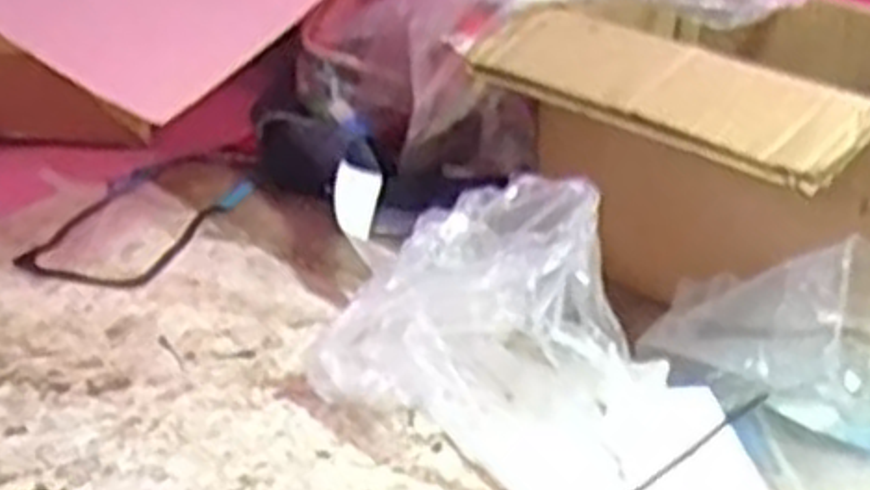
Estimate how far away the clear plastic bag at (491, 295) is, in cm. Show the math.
Opposite edges: (308, 359), (632, 359)
Physical size ≈ 14.3 cm
Size in pixels = 632 - 308 = 324 px
Focal length ≈ 1240 px
Distance from the camera = focal length · physical size / size in pixels = 1240 · 14.3 / 324 = 54.7 cm
